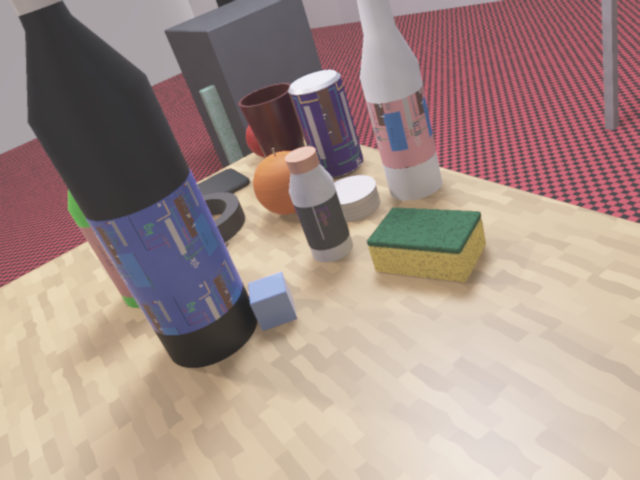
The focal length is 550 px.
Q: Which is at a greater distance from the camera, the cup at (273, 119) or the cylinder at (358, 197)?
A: cup
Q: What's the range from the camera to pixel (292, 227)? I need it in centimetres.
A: 64
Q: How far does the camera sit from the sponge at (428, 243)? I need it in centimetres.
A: 47
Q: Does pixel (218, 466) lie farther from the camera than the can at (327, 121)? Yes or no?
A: no
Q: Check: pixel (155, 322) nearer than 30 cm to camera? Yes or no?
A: no
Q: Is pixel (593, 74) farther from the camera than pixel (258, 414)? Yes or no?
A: yes
